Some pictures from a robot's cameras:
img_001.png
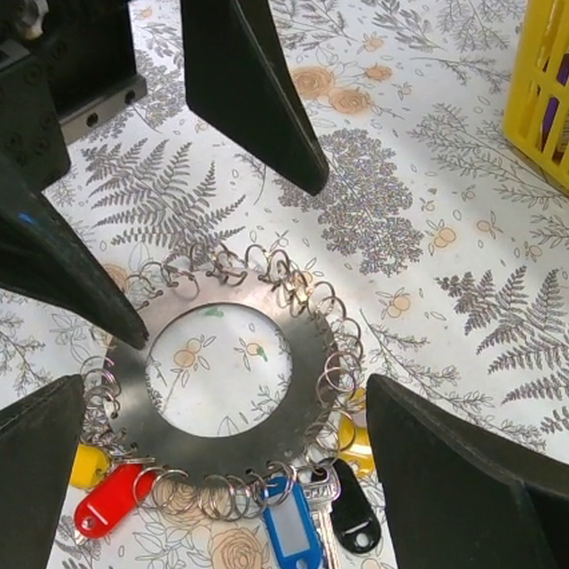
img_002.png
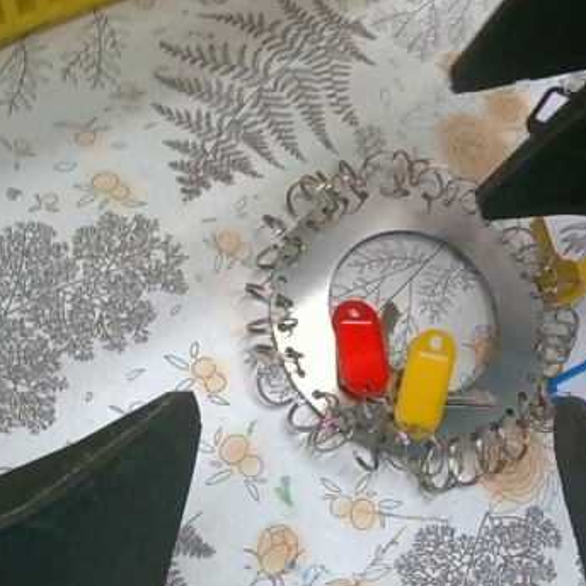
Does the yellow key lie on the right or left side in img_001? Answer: left
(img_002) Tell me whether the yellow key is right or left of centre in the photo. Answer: right
